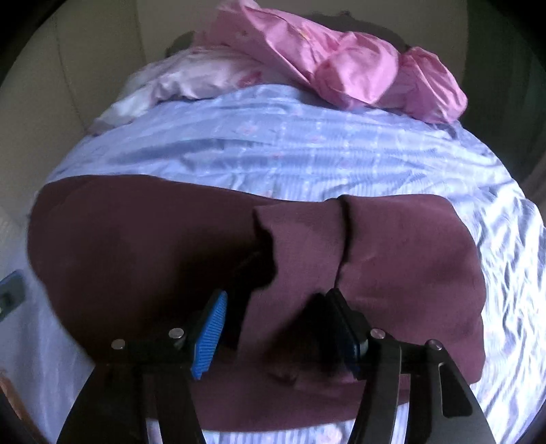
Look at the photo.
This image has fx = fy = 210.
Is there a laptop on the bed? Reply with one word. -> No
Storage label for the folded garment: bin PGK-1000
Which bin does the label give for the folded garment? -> Bin PGK-1000
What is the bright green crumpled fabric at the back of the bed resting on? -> The crumpled fabric at the back is pink, not bright green, and it rests on the light blue bedding.
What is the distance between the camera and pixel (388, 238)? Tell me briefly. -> Around 11.6 centimeters.
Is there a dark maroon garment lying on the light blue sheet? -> Yes, a dark maroon garment is lying on the sheet.
